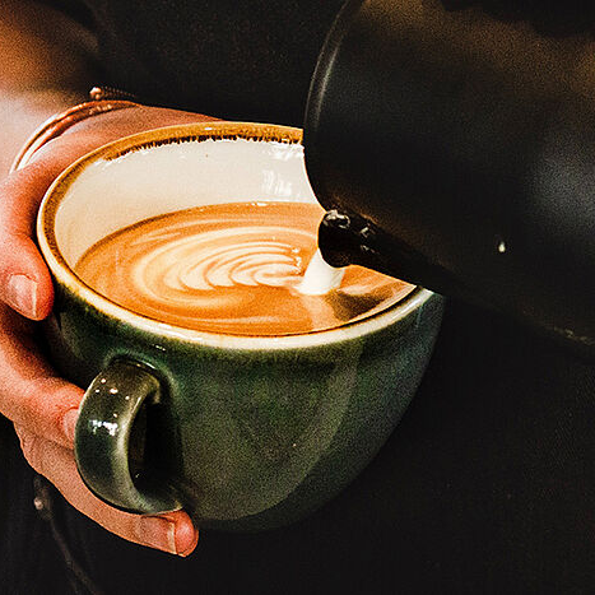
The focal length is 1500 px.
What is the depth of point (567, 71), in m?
0.279
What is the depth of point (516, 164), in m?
0.282
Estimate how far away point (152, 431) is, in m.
0.357
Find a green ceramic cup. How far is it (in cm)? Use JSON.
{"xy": [217, 382], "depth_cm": 34.5}
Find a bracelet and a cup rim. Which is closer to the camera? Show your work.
Bracelet: pixel (73, 117), depth ≈ 50.0 cm
Cup rim: pixel (166, 328), depth ≈ 34.3 cm
Compare the depths: 34.3 < 50.0
Closer: cup rim
